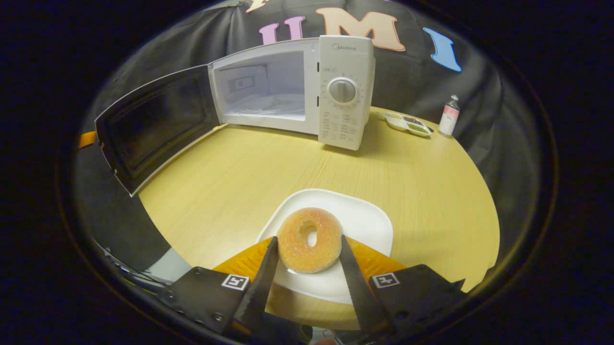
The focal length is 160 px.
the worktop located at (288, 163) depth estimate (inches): 11
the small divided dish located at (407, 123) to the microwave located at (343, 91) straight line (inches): 15
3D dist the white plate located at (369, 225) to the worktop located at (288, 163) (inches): 7
